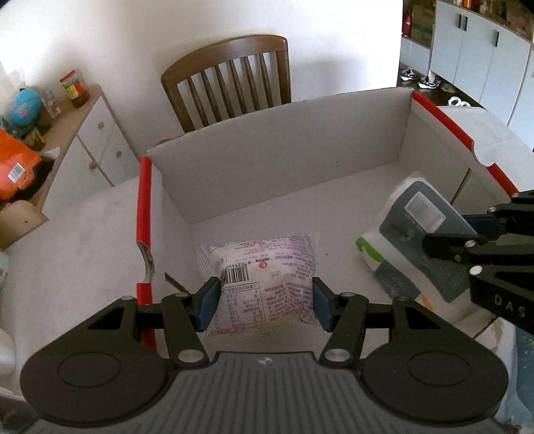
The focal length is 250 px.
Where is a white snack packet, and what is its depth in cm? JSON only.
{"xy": [266, 276], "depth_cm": 13.4}
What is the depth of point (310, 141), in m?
0.228
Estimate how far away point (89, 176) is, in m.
0.544
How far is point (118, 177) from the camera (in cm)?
71.9
